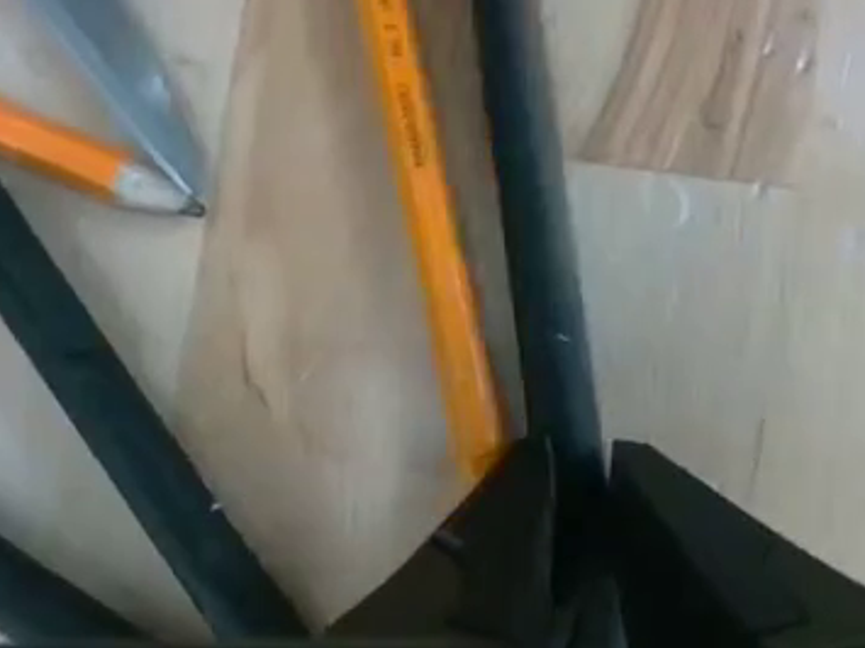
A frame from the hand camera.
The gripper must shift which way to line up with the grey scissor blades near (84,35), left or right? Left.
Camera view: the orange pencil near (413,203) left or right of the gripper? Left.
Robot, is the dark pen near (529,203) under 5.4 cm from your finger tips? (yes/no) Yes.
